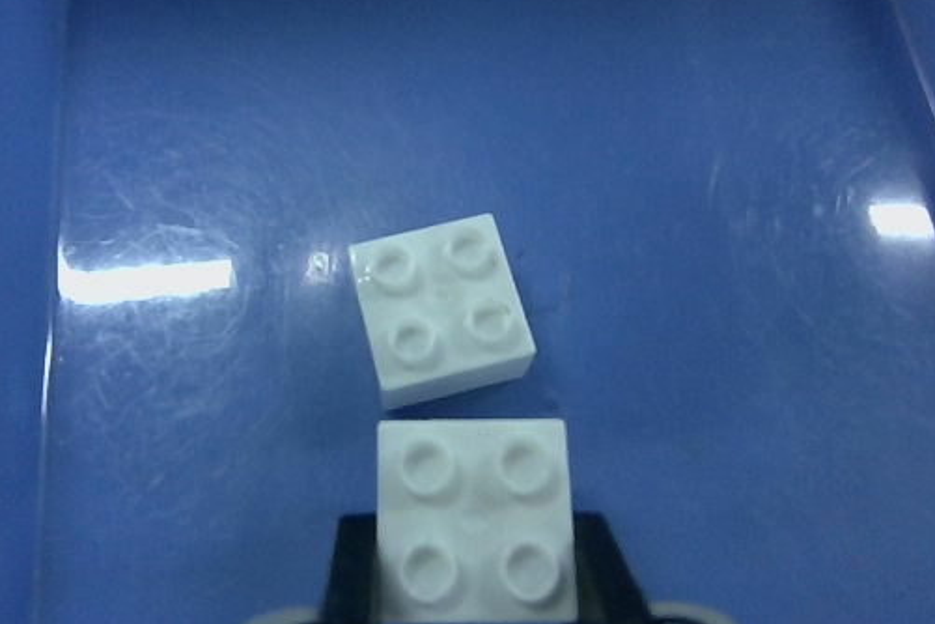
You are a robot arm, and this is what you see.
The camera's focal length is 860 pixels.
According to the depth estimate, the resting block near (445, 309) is 17.9 centimetres from the camera.
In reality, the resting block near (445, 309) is 3.2 centimetres wide.
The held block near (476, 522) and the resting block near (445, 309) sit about 4.8 centimetres from each other.
